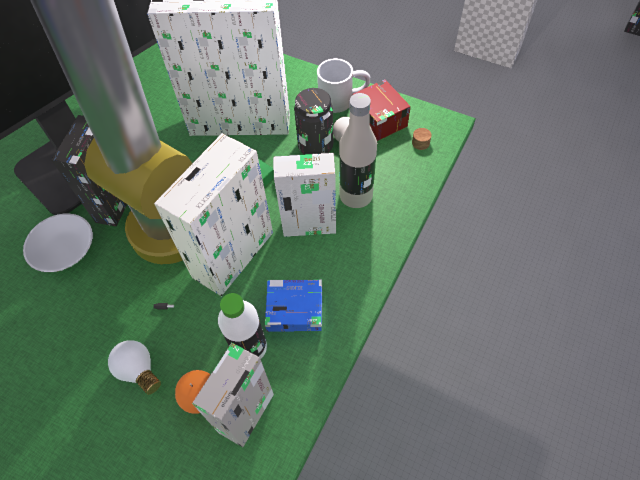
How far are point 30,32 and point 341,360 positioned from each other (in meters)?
0.68

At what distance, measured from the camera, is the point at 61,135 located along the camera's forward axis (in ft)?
3.23

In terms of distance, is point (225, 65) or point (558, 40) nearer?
point (225, 65)

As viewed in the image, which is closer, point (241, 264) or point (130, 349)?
point (130, 349)

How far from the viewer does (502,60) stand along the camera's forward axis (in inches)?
95.54

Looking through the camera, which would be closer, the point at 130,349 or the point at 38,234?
the point at 130,349

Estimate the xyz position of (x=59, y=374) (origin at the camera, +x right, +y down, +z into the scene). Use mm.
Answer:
(-396, 205, 832)

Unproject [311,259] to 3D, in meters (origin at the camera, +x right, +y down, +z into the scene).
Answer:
(-0.014, 0.033, 0.921)

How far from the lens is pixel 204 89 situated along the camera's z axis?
968mm

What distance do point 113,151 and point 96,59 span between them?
14.6 cm

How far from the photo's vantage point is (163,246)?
90.3 cm

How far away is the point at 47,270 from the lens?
2.940 feet

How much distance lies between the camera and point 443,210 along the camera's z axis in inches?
81.21

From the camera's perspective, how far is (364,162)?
865 mm

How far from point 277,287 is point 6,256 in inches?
19.01

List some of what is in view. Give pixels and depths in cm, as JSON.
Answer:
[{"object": "bottle", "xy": [357, 155], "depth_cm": 85.1}, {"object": "cylinder", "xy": [421, 138], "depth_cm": 101.8}]

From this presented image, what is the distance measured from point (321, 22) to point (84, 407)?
2283 mm

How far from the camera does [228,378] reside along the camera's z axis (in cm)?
65.2
